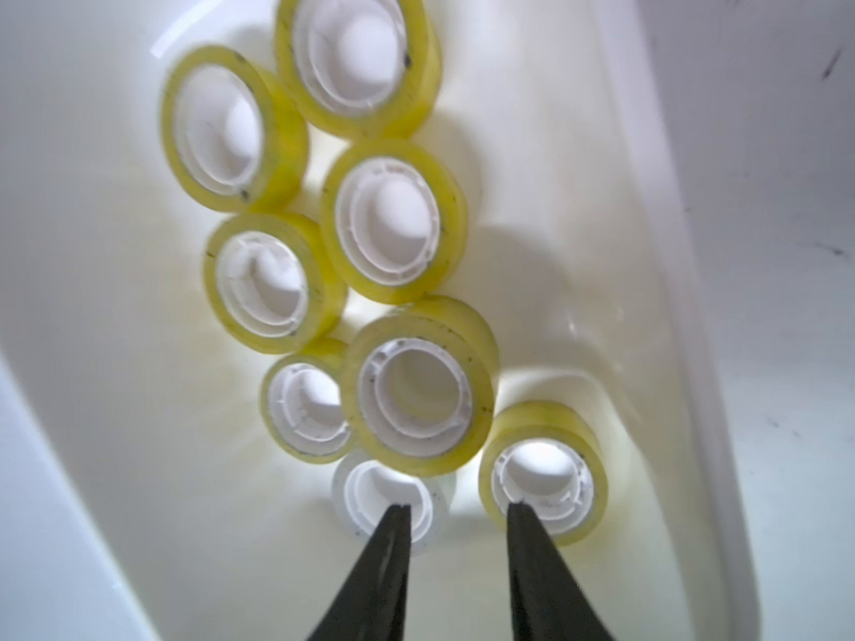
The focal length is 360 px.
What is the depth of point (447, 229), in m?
0.11
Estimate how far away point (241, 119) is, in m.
0.13
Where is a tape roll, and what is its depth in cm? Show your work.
Location: (234, 127)
Edge pixels: (161, 129), (306, 129)
Span in pixels = 306 − 161 = 145 px
True span ≈ 4.7 cm
Distance = focal length × true span / span in pixels = 360 × 4.7 / 145 = 11.7 cm
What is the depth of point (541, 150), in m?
0.12
